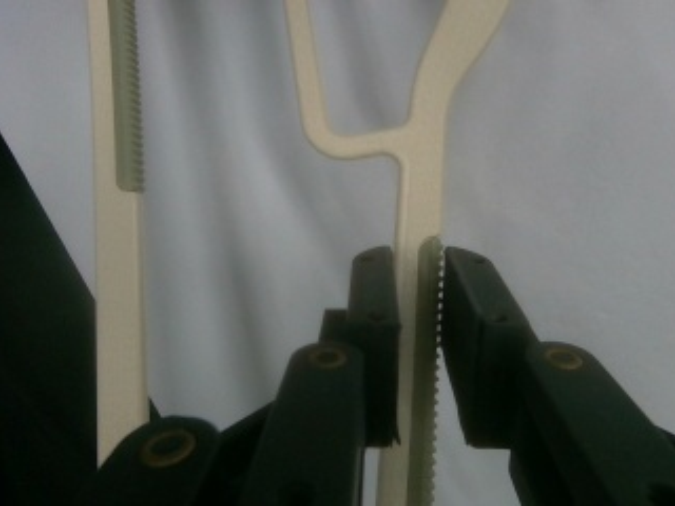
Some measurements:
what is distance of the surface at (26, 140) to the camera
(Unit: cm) 16.0
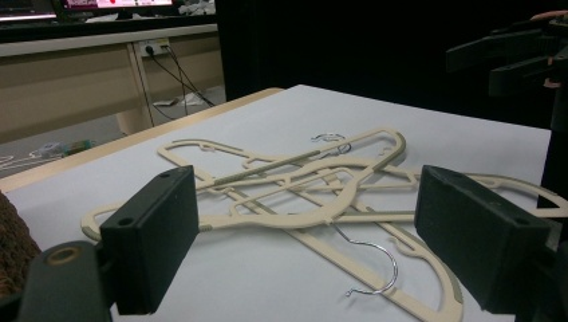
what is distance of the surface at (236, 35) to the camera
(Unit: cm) 140.4
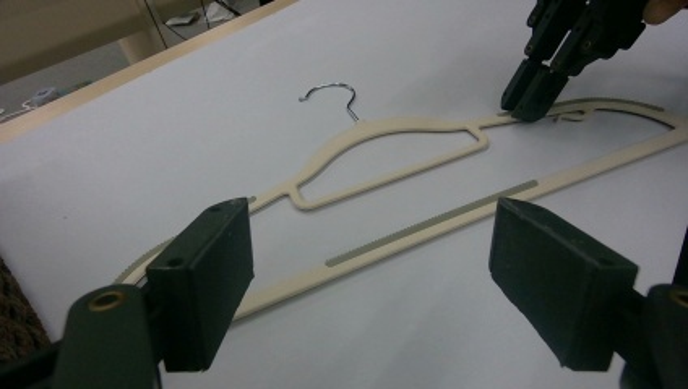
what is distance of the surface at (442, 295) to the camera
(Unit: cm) 19.1
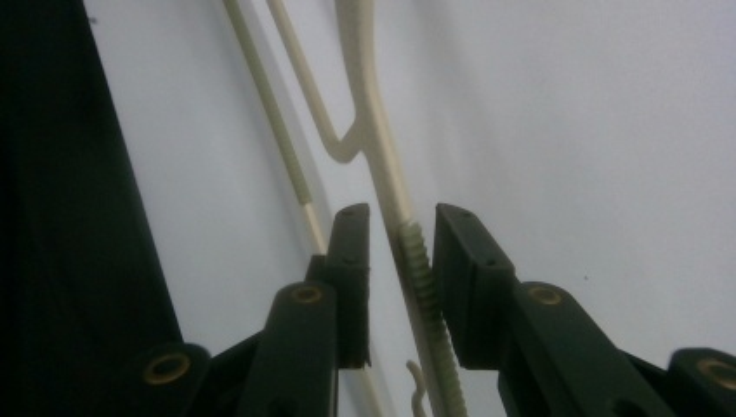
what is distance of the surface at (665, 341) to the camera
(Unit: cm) 18.3
